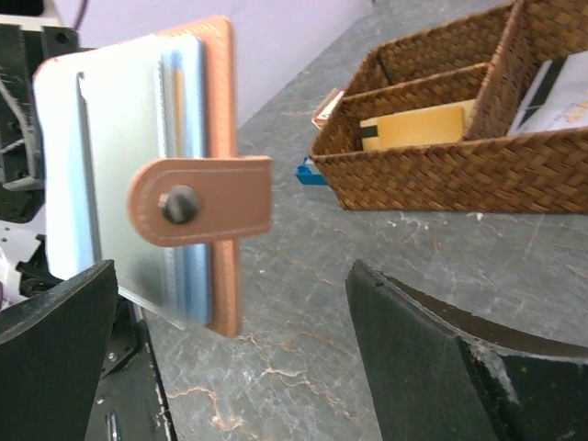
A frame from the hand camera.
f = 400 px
### Tell me the gap between the fingertips and the brown wicker basket located at [550, 172]. Use centimetres. Answer in a sentence.
Right now, the brown wicker basket located at [550, 172] is 24.9 cm from the gripper tips.

